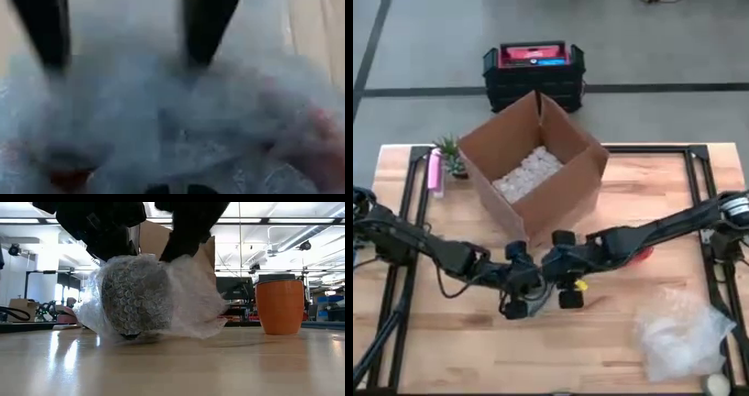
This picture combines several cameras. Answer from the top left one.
Of the spot at column 279, row 8 and the spot at column 36, row 4, the one nearer the lens is the spot at column 36, row 4.
Looking at the spot at column 338, row 78 and the spot at column 209, row 6, the one further back is the spot at column 338, row 78.
Between the spot at column 193, row 40 and the spot at column 238, row 34, the nearer to the camera turns out to be the spot at column 193, row 40.
Looking through the camera, the spot at column 100, row 4 is about 247 mm away.
The vector from the spot at column 238, row 34 to the spot at column 209, row 6 has a length of 145 mm.
